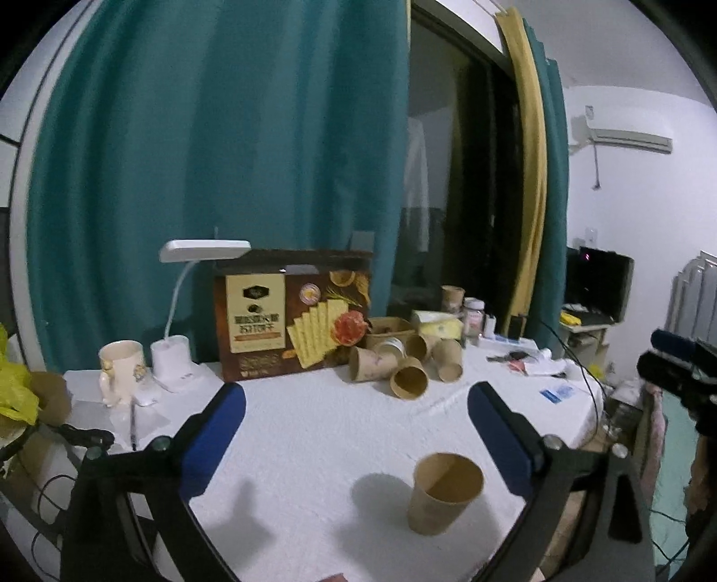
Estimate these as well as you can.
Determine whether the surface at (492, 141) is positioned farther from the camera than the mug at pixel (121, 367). Yes.
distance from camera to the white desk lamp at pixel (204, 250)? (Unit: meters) The white desk lamp at pixel (204, 250) sits about 0.337 meters away.
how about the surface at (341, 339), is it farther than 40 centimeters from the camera Yes.
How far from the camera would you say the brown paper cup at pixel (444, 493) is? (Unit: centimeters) 25.1 centimeters.
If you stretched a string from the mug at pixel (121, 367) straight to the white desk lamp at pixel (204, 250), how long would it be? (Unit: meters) It's about 0.273 meters.
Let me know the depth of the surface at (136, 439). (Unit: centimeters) Its depth is about 27.7 centimeters.
